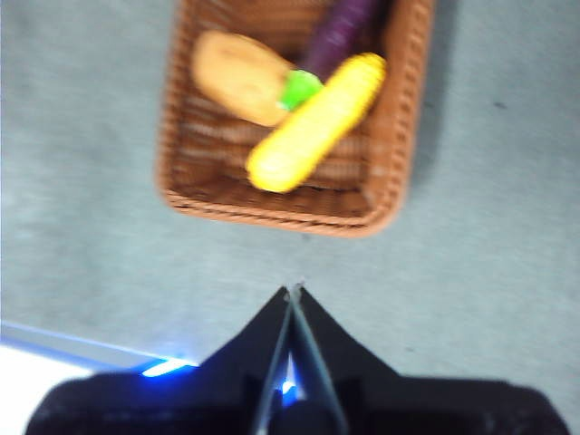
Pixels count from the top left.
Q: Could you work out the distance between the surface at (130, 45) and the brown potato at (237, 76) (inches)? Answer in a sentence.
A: The 3D distance between the surface at (130, 45) and the brown potato at (237, 76) comes to 6.7 in.
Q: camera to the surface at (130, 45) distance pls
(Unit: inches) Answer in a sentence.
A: From the viewpoint of this photo, the surface at (130, 45) is 15.7 in away.
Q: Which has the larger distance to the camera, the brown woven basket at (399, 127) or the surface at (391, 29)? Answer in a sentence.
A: Depth comparison of the brown woven basket at (399, 127) and the surface at (391, 29): the farther is the surface at (391, 29).
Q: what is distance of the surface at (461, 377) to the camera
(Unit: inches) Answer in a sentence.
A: Looking through the camera, the surface at (461, 377) is about 12.9 in away.
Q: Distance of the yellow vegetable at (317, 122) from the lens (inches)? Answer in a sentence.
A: Looking through the camera, the yellow vegetable at (317, 122) is about 11.9 in away.
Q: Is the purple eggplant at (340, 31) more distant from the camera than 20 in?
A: no
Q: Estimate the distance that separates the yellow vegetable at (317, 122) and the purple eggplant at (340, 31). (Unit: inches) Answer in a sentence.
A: The straight-line distance between the yellow vegetable at (317, 122) and the purple eggplant at (340, 31) is 2.6 in.
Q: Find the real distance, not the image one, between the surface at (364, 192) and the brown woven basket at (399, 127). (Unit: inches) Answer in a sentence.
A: Between the surface at (364, 192) and the brown woven basket at (399, 127), the distance is 2.3 in.
